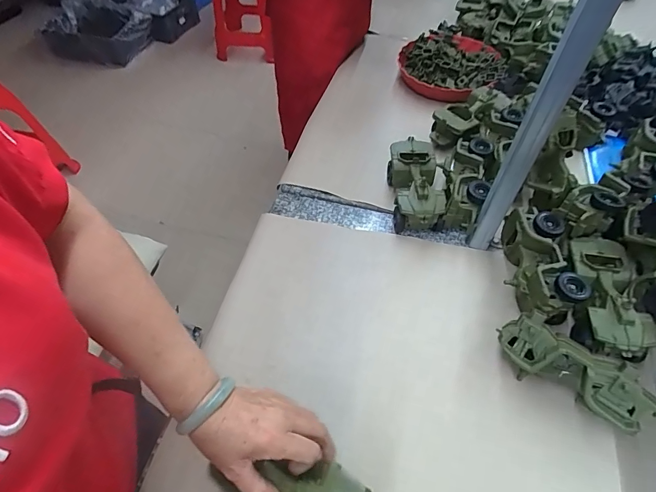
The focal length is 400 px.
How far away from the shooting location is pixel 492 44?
1.013m

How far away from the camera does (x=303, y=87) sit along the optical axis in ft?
3.412

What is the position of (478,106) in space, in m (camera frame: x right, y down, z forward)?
(0.311, -0.288, 0.819)

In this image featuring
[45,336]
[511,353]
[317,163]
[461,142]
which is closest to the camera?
[45,336]

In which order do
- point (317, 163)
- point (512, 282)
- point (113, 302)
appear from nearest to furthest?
point (113, 302), point (512, 282), point (317, 163)

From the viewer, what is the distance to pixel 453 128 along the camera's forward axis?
0.783 metres

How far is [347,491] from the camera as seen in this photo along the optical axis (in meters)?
0.344

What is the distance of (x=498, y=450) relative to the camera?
0.498m

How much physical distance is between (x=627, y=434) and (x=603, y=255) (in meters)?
0.251

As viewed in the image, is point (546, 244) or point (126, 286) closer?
point (126, 286)

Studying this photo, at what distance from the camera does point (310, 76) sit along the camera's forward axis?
102.1cm

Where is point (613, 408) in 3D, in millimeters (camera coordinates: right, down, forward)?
(340, 193, 473)

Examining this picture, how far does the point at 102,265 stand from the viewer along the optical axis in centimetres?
33.2

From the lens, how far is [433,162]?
72.2 cm

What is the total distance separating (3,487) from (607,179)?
0.807 metres

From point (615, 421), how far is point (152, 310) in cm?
52.7

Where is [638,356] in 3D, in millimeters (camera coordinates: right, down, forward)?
(404, 143, 517)

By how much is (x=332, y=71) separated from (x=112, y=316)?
0.859 meters

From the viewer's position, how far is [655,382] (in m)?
0.542

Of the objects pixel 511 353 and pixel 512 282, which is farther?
pixel 512 282

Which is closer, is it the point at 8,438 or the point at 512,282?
the point at 8,438

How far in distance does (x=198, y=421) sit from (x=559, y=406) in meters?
0.444

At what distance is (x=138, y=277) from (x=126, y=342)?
0.057m
